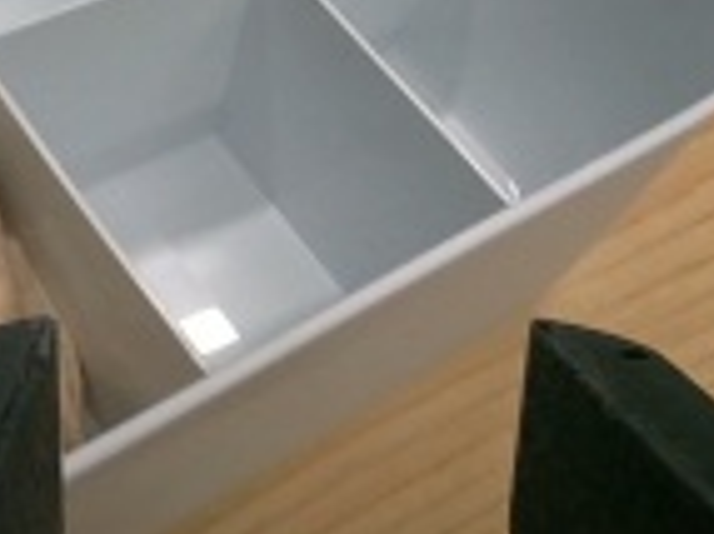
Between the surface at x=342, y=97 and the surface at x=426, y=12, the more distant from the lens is the surface at x=426, y=12.
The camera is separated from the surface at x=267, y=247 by twenty-three centimetres.
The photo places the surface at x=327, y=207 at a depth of twenty-two centimetres.
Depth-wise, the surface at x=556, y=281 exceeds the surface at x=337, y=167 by four centimetres.
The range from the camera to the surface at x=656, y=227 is twenty-seven centimetres.
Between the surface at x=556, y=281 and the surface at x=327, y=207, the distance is six centimetres.
